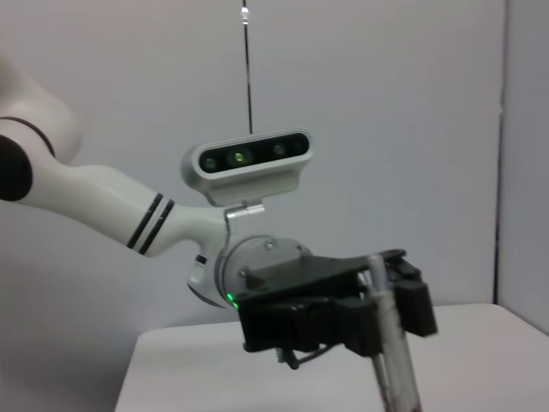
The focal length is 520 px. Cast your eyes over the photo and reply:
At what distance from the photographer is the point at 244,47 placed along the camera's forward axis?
80.7 cm

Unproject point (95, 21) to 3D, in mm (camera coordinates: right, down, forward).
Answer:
(-275, -276, 781)

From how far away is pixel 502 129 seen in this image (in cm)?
84.9

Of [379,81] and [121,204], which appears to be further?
[379,81]

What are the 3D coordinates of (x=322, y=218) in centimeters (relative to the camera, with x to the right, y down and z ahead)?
(7.2, 1.9, 87.4)

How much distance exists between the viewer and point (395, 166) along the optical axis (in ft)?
2.82

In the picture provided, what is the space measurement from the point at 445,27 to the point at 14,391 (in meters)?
0.90

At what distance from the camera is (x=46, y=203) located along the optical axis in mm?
502

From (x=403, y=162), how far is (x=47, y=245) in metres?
0.58

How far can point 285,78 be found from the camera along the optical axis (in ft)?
2.71

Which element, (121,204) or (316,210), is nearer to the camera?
(121,204)

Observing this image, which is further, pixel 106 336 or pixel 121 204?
pixel 106 336

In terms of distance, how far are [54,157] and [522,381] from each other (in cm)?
59.6

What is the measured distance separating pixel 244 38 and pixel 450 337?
1.800 ft

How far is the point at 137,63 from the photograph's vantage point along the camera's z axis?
79.6 cm

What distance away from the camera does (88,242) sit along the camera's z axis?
0.81 meters

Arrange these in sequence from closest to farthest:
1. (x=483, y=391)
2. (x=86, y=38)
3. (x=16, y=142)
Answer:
(x=16, y=142), (x=483, y=391), (x=86, y=38)

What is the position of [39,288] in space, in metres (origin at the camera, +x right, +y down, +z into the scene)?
(-0.374, 0.127, 0.816)

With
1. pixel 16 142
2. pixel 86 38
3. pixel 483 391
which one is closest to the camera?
pixel 16 142

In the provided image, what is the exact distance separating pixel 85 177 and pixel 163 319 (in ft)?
1.31

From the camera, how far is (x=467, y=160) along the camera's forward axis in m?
0.86

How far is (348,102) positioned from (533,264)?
37.6cm

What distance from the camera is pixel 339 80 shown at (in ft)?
2.72
